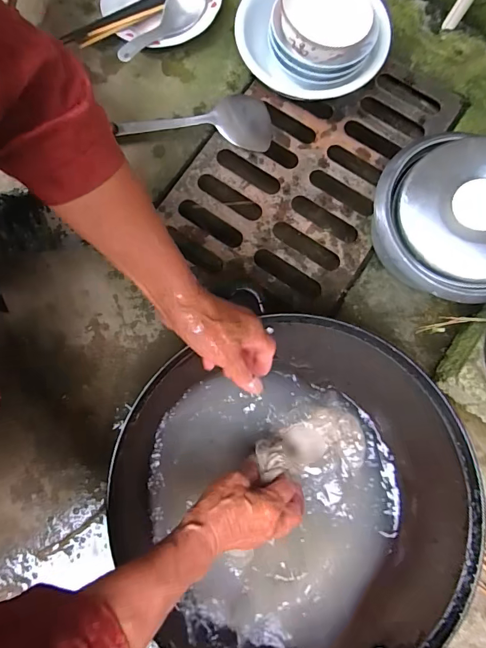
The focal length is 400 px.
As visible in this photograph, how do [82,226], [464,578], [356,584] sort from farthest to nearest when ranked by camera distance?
[356,584] → [464,578] → [82,226]

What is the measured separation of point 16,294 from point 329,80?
0.539m

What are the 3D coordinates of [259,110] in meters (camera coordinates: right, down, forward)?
(0.020, -0.347, 0.624)

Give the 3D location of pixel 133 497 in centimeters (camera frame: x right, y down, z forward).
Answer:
(-13.4, 20.0, 47.9)

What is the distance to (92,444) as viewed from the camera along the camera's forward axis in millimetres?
538

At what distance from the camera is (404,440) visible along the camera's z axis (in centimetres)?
51.5

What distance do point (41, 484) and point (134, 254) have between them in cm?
38.5

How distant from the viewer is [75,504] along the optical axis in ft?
1.734

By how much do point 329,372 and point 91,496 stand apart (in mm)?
349

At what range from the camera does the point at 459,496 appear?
0.476 m

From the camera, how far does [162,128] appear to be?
0.581 meters

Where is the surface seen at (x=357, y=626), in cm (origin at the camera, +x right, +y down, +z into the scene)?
(11.9, 32.9, 48.8)

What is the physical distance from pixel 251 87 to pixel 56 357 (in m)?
0.502

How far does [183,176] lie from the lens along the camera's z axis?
0.591 m

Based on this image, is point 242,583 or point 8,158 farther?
point 242,583

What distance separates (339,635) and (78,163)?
0.550 m

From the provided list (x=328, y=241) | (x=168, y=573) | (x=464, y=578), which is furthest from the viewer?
(x=328, y=241)

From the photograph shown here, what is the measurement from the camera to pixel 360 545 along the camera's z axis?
0.515 meters

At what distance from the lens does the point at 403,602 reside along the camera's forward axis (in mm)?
486

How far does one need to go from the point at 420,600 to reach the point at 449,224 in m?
0.419

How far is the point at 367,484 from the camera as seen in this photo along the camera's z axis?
53.3 centimetres

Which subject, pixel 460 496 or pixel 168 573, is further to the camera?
pixel 460 496

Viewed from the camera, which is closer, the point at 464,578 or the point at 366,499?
the point at 464,578
